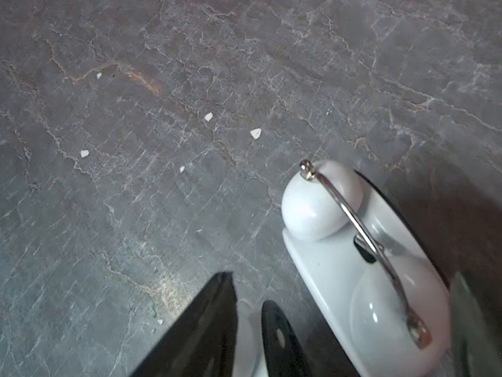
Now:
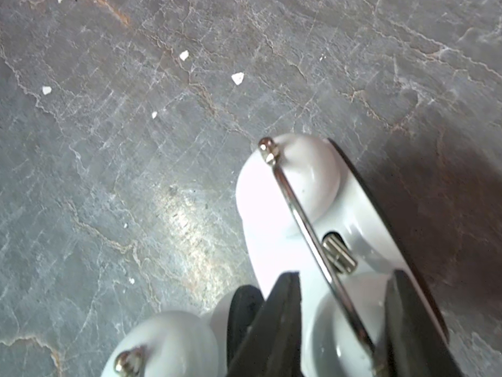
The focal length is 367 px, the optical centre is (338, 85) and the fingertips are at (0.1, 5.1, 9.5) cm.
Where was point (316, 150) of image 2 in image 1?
[343, 169]
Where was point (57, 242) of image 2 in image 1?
[90, 290]
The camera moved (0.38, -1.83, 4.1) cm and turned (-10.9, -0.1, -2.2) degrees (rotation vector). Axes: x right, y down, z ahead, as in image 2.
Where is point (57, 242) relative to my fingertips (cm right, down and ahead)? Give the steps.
In image 1: (90, 290)
Lens distortion: small
Corrected for the turn = (90, 290) rotated by (10.9, 0.1, 2.2) degrees = (105, 198)
Disparity in x = 105 − 57 = 48 px
Pixels from centre = 105 − 338 = -233 px
Depth = (focal length × move right − pixels from centre × move ahead) ÷ disparity = (367 × 0.38 − (-233) × 4.1) ÷ 48 = (139.46 − (-955.3)) ÷ 48 = 1094.76 ÷ 48 = 22.8 cm
Right of the camera ≈ -17.5 cm
Down from the camera ≈ 9.1 cm
From the fingertips = (right, down, depth) − fingertips = (-17.5, 9.1, 22.8) − (0.1, 5.1, 9.5) = (-17.6, 4.0, 13.3) cm
Would closing now pinch that exact spot? no
